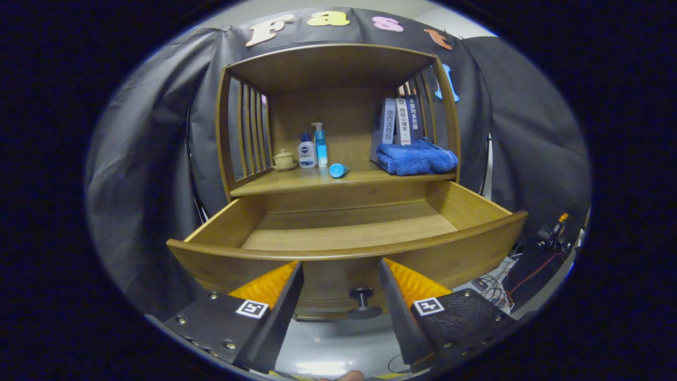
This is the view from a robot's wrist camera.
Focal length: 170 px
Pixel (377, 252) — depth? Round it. 14 centimeters or so.
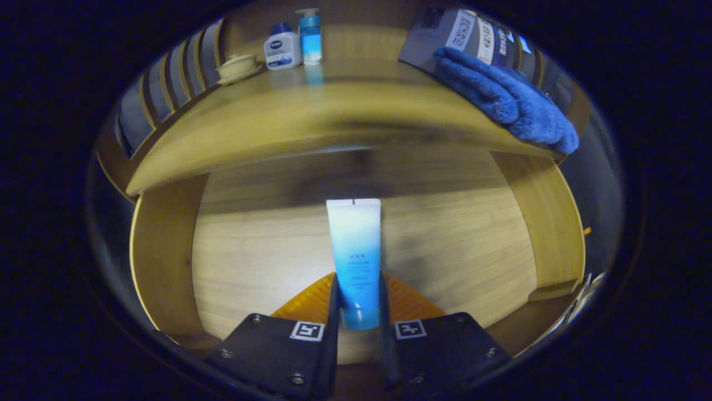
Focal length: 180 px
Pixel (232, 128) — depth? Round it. 10 centimeters or so.
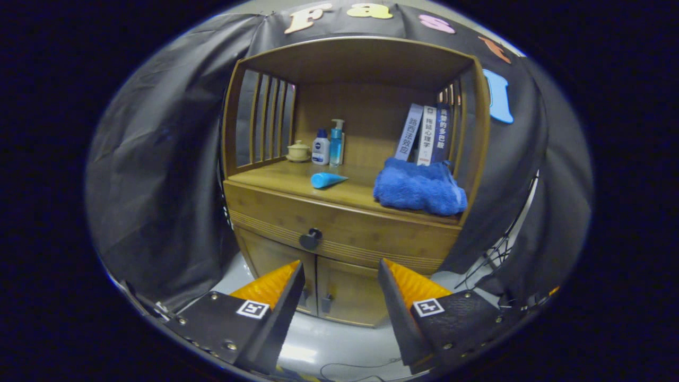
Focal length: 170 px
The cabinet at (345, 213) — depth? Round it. 31 centimeters or so.
